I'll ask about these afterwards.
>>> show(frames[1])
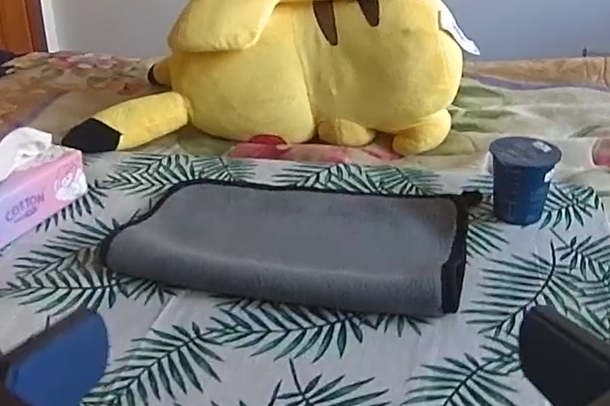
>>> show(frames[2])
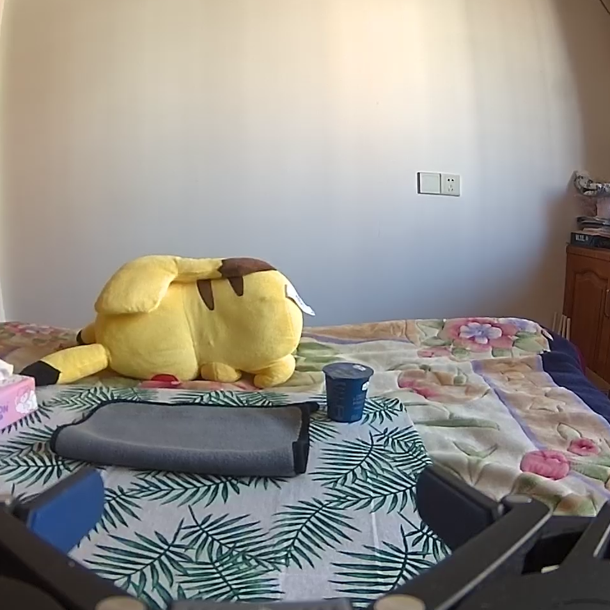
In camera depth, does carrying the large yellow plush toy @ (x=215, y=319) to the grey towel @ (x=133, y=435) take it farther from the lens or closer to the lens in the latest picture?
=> Closer
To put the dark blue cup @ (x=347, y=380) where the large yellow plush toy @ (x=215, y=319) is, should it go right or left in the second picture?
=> Left
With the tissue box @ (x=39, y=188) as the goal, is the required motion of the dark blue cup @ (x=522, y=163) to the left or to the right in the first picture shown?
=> Left
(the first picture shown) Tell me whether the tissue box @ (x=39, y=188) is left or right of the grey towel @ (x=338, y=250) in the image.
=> Left
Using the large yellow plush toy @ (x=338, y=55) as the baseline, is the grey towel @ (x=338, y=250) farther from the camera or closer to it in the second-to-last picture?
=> Closer
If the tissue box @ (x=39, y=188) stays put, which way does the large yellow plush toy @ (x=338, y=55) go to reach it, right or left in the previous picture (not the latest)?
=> Left
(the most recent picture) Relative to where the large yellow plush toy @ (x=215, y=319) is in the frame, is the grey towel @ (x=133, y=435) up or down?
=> Down
